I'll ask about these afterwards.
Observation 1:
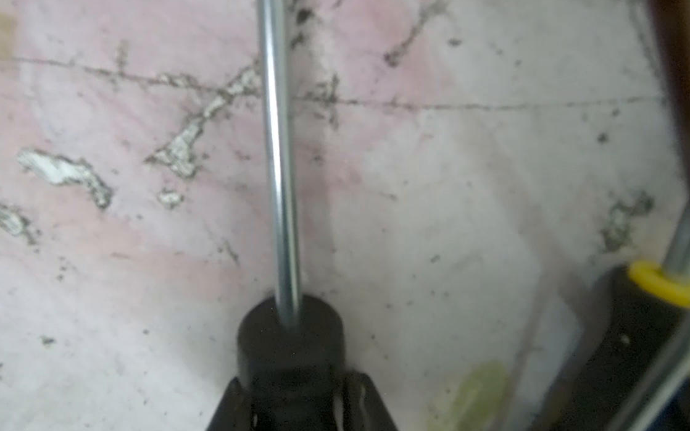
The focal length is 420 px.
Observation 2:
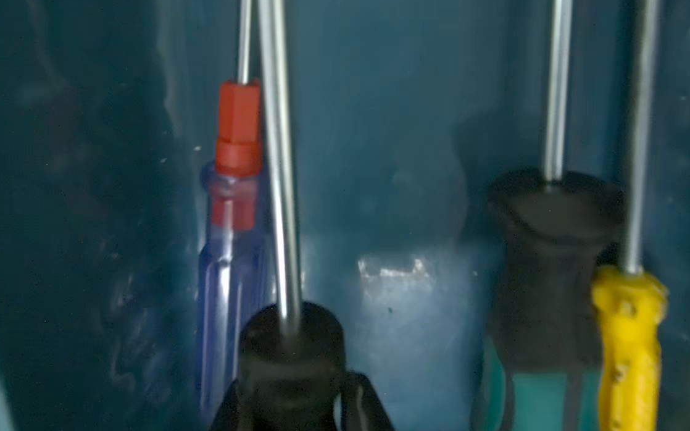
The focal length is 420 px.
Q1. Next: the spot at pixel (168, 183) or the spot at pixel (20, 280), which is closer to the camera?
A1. The spot at pixel (20, 280).

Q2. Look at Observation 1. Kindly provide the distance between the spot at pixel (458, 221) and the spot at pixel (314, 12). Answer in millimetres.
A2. About 49 mm.

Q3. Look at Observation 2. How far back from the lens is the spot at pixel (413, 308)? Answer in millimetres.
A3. About 140 mm.

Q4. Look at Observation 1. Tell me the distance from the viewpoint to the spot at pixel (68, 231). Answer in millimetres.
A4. About 79 mm.

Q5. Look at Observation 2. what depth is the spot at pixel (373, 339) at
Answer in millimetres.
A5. About 145 mm.

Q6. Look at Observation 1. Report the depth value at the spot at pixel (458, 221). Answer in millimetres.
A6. About 90 mm.

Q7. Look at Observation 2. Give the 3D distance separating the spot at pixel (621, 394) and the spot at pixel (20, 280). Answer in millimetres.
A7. About 150 mm.

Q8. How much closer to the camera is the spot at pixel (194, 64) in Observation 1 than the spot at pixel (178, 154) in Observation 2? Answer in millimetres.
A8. 54 mm.

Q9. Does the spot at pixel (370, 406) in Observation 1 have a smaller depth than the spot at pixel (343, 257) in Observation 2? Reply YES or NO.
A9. YES.

